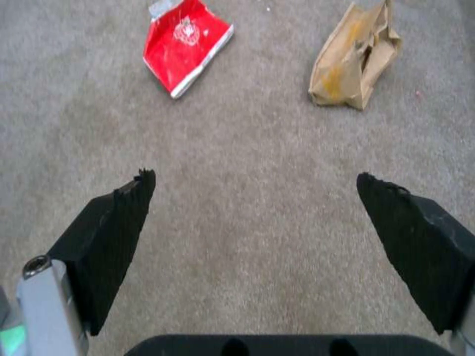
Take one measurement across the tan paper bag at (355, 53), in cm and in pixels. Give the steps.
Physical size ≈ 10.0 cm
Edges: (328, 37), (384, 70)
Size in pixels = sqrt((384 - 328)^2 + (70 - 37)^2) = 65 px
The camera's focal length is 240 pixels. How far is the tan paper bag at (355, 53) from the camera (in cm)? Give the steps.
Depth = focal length * physical size / size in pixels = 240 * 10.0 / 65 = 36.9 cm
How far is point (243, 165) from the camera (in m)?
0.329
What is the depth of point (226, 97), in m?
0.378
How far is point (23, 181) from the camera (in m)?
0.302
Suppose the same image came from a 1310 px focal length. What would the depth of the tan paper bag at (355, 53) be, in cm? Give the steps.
Depth = focal length * physical size / size in pixels = 1310 * 10.0 / 65 = 201.5 cm
